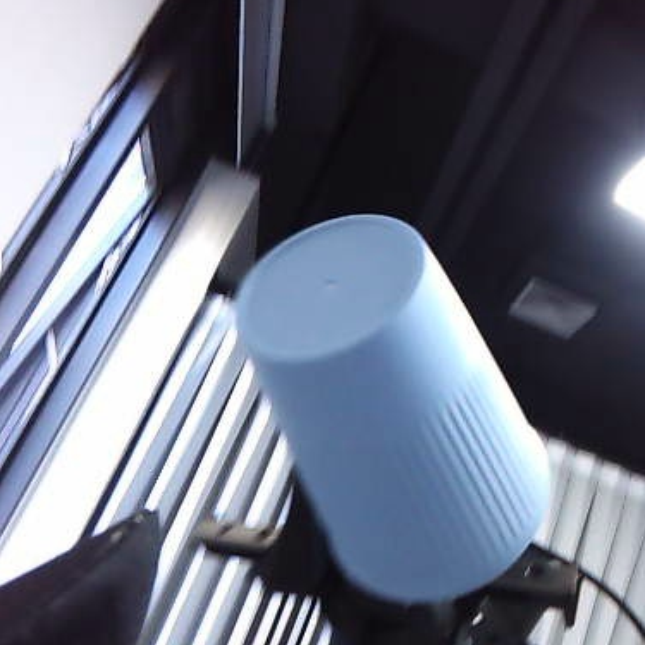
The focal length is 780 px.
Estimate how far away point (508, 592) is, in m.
0.39
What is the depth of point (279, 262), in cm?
25.6
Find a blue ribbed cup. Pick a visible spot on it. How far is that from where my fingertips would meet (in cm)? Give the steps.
Where the fingertips would meet: pixel (423, 530), depth ≈ 13.3 cm
Blue ribbed cup: pixel (413, 441), depth ≈ 23.1 cm
Forward = object depth - fingertip depth = 23.1 - 13.3 = 9.8 cm
Right of the fingertips ≈ -0.3 cm
Down from the fingertips ≈ -0.6 cm
Straight-line distance = sqrt(forward^2 + right^2 + down^2) = sqrt(9.8^2 + (-0.3)^2 + (-0.6)^2) = 9.8 cm
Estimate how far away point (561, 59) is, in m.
2.46
